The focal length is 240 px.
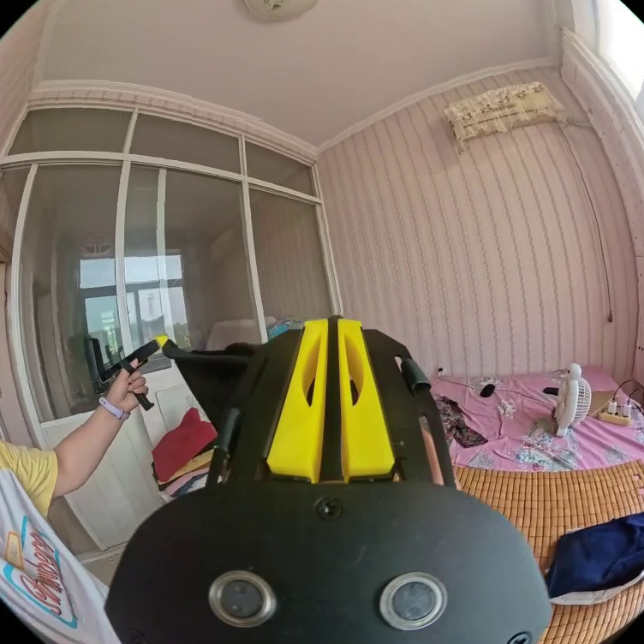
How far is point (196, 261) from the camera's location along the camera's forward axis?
58.31 inches

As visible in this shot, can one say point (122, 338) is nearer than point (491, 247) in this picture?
Yes

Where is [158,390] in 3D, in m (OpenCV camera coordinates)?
(-0.882, 0.364, 1.089)

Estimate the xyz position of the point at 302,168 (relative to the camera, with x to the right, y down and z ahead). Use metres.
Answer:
(-0.216, -1.623, 2.234)

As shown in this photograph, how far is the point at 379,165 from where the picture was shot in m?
1.842

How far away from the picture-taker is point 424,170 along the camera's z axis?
1.600 metres

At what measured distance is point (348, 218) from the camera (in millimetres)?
2149

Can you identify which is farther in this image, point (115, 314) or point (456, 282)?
point (456, 282)

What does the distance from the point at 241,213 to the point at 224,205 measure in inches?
5.88

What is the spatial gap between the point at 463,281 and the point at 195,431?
1.924 meters

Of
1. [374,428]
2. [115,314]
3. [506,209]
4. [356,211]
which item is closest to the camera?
[374,428]

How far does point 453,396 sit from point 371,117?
8.152 ft

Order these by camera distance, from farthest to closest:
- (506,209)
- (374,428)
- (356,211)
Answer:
(356,211), (506,209), (374,428)

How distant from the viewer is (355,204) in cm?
207.6

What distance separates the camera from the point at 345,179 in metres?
2.096

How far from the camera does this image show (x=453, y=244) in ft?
5.205

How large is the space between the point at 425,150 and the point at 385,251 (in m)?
0.942

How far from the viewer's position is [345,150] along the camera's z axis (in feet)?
6.668

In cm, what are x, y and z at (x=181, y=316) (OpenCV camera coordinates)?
(-88.9, -3.3, 137.8)

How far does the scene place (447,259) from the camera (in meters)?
1.639

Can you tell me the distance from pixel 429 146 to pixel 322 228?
1.275 meters

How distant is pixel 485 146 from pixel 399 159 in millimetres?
732

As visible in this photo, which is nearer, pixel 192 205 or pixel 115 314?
pixel 115 314
